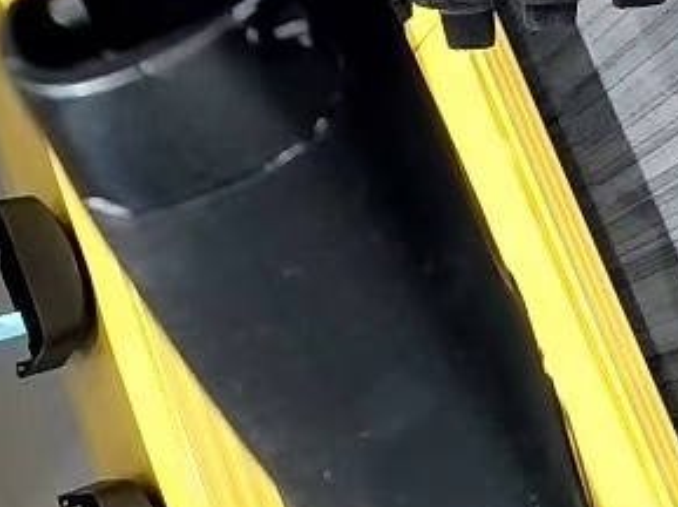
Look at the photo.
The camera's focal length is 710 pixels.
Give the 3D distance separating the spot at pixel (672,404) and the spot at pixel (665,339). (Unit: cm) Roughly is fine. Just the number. 9
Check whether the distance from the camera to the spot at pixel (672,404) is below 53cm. No
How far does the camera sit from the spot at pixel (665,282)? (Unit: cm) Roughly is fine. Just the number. 78
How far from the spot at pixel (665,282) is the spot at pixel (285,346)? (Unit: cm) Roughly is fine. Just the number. 81
